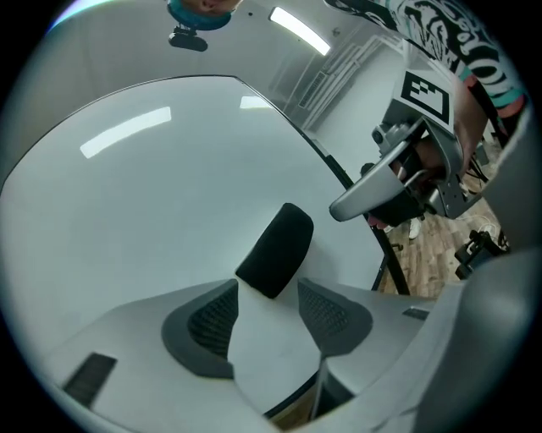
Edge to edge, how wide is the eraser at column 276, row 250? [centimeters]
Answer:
approximately 5.2 cm
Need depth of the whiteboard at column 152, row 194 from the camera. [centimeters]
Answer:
approximately 12.8 cm
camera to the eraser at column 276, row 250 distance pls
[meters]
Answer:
approximately 0.128 m
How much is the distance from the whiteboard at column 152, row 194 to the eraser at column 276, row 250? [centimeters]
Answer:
approximately 16.9 cm
